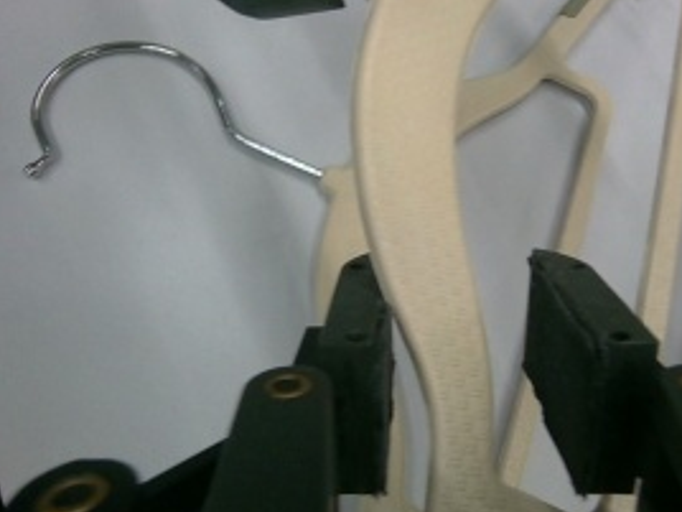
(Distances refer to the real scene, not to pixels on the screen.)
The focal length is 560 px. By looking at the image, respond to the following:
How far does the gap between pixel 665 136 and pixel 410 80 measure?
137 millimetres

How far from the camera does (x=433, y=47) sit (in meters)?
0.093

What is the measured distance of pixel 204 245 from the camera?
0.478 ft

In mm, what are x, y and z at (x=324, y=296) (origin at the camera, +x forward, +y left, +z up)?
(142, 4, -10)

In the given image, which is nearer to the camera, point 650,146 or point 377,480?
point 377,480

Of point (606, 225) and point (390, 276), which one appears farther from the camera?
point (606, 225)

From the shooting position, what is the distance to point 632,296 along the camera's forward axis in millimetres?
155

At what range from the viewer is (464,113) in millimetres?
167

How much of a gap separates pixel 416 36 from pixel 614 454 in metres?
0.072

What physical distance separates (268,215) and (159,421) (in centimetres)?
5.7

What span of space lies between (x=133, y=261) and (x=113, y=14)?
78mm

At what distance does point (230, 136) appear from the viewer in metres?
0.159

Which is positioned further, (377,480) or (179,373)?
(179,373)

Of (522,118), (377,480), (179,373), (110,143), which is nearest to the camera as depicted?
(377,480)

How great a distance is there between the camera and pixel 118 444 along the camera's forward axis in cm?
12.6

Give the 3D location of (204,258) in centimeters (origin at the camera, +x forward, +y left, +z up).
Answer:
(14.4, 3.3, -0.1)

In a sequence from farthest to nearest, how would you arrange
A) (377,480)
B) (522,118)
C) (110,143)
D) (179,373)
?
(522,118), (110,143), (179,373), (377,480)

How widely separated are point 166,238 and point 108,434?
0.156 ft

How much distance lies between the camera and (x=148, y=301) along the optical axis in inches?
5.46

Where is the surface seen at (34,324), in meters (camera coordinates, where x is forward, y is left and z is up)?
(0.134, 0.068, -0.016)

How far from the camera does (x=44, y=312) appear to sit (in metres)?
0.135

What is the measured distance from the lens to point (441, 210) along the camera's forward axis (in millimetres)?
84

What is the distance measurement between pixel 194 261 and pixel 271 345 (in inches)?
1.13
